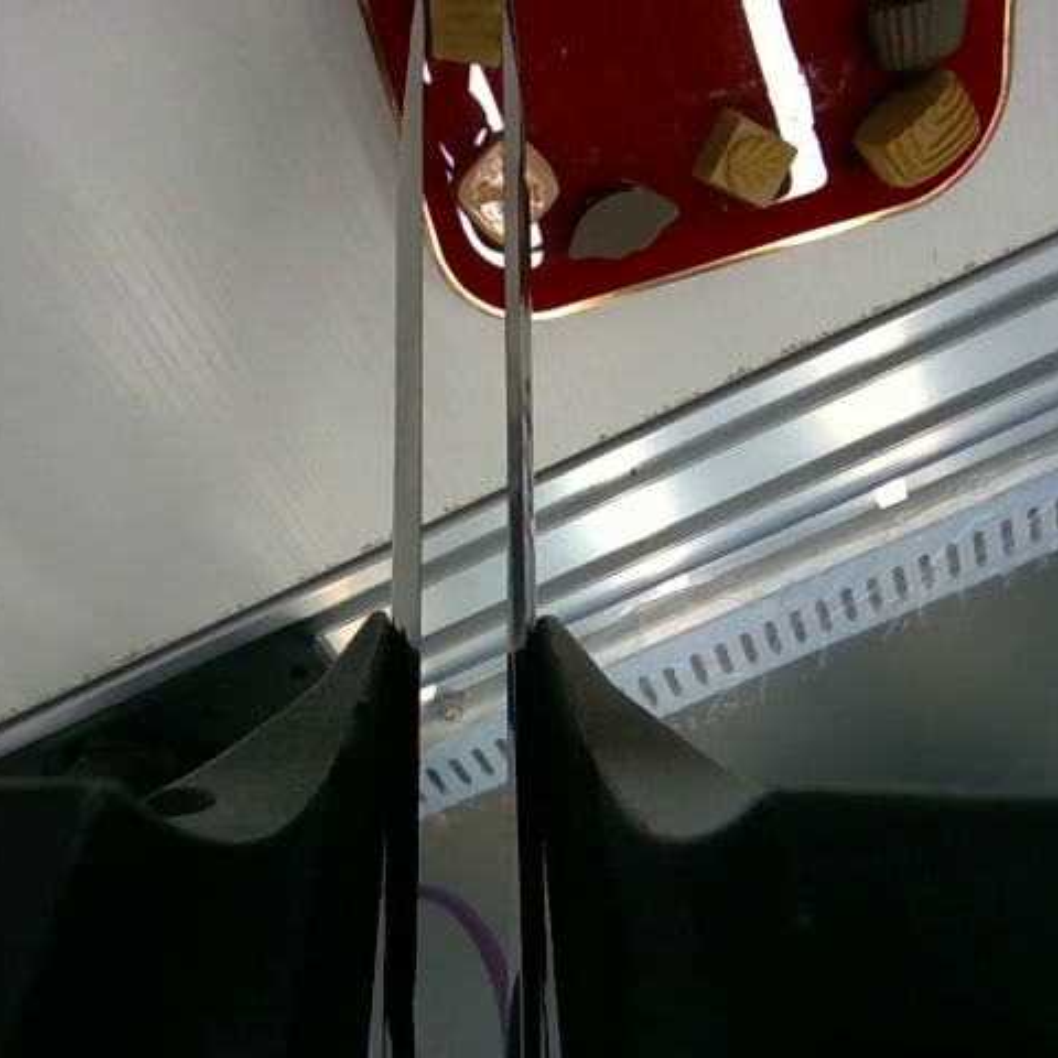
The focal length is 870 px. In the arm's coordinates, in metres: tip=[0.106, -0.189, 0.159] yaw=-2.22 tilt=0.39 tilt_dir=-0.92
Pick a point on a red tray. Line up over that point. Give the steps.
Red tray: at (629, 82)
Going straight down, the gripper lands at: (416, 367)
Offset right in the image ~ 0.061 m
Offset up in the image ~ 0.083 m
Image right, in the arm's axes = (cos(yaw), sin(yaw)) = (cos(-2.22), sin(-2.22)) = (-0.605, -0.797)
Image up, in the arm's axes = (-sin(yaw), cos(yaw)) = (0.797, -0.605)
Move = offset right * image right + offset up * image up = 0.061 * (-0.605, -0.797) + 0.083 * (0.797, -0.605) = (0.029, -0.099) m
Target = tip + move = (0.106, -0.189) + (0.029, -0.099) = (0.135, -0.288) m
Distance to move = sqrt(0.029**2 + (-0.099)**2) = 0.103 m
Lined up before the move (within 0.02 m)? 0.103 >= 0.02, so no
